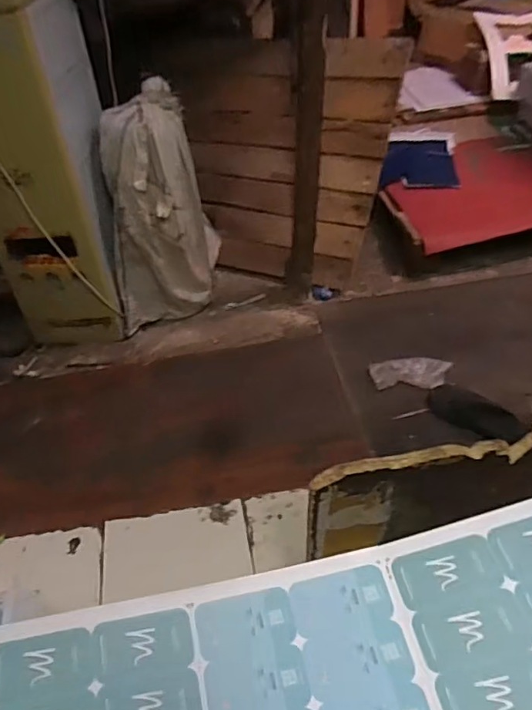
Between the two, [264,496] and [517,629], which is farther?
[264,496]

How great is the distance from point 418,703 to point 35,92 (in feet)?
4.197

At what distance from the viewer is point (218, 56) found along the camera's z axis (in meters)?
1.757

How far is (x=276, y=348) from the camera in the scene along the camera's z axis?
1.579 m

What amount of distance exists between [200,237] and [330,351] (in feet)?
1.635

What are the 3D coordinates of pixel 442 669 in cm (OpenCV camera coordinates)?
(15.4, 27.5, 46.5)

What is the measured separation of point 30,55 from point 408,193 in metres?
1.315

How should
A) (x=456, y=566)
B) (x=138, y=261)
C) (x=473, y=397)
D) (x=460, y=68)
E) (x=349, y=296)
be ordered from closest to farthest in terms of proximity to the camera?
(x=456, y=566), (x=473, y=397), (x=138, y=261), (x=349, y=296), (x=460, y=68)

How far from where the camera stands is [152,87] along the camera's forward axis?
136.5 centimetres

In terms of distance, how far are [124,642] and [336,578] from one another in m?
0.216

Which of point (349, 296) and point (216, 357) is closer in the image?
point (216, 357)

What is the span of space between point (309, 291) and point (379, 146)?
1.440ft

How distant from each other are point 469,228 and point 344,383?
812 mm

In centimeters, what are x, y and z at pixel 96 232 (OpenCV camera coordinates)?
(-44.5, -31.4, 147.5)

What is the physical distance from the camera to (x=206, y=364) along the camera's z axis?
1546mm

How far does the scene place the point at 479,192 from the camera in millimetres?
2127

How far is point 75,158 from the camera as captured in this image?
1.346m

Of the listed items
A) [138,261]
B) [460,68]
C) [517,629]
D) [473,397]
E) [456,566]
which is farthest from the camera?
[460,68]

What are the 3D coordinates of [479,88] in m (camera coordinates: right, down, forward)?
(0.892, -1.106, 2.523)

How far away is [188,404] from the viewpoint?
144.9 centimetres

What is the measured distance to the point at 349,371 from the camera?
1504 mm

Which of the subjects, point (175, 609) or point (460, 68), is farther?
point (460, 68)

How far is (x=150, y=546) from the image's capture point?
110.3 cm
